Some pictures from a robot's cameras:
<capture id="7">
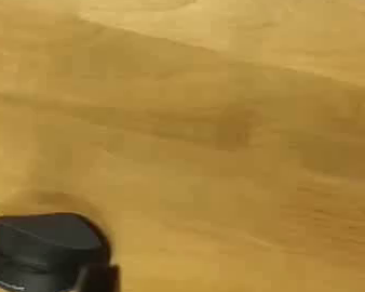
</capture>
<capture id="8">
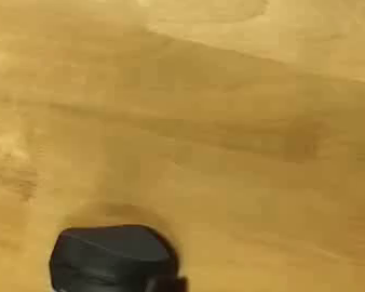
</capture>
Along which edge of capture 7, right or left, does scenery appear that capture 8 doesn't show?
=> right
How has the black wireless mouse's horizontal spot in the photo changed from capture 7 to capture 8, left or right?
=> right
